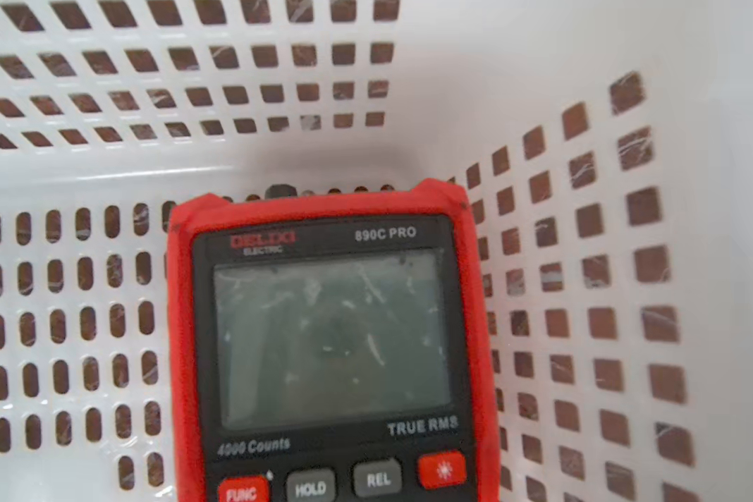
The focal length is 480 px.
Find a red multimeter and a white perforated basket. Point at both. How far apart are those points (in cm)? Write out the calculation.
Red multimeter: at (333, 404), depth ≈ 11.6 cm
White perforated basket: at (22, 49), depth ≈ 12.1 cm
Gap in the image plane ≈ 11.5 cm
Depth gap = 12.1 - 11.6 = 0.5 cm
Distance = √(gap in the image plane² + depth gap²) = √(11.5² + 0.5²) = 11.5 cm
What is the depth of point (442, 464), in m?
0.116
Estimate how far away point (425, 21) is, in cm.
11.9
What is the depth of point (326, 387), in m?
0.117
